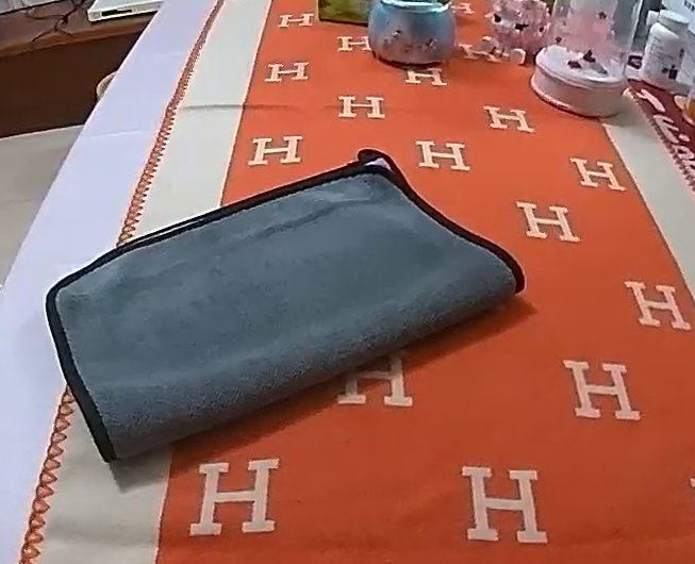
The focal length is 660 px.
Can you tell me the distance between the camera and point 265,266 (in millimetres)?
467

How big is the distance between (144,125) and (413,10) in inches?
12.55

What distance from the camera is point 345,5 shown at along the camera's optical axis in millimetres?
826

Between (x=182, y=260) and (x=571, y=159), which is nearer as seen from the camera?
(x=182, y=260)

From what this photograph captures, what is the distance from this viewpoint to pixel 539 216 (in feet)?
1.766

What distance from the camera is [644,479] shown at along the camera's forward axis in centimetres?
35.5

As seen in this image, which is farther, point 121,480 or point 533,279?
point 533,279

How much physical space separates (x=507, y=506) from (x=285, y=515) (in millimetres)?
124

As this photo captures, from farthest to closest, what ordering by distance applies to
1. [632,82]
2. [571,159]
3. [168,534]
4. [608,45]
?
1. [632,82]
2. [608,45]
3. [571,159]
4. [168,534]

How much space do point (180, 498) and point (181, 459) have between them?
2.6 cm

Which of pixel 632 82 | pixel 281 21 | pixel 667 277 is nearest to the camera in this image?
pixel 667 277

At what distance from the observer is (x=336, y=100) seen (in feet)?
2.215

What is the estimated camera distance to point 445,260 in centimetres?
45.7

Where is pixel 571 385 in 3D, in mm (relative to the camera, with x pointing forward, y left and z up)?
(405, -145, -63)

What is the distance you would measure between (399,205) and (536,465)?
0.236 meters

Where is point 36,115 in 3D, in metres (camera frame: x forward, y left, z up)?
(2.101, 1.079, 0.640)

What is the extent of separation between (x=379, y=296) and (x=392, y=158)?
0.204m

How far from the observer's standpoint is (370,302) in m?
0.429

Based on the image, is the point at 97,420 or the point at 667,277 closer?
the point at 97,420

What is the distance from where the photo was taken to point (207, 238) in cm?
49.1

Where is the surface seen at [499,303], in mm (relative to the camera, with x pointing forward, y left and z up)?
(457, -107, -13)

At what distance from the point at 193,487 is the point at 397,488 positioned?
0.115 meters

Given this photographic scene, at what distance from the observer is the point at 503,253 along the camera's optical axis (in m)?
0.451
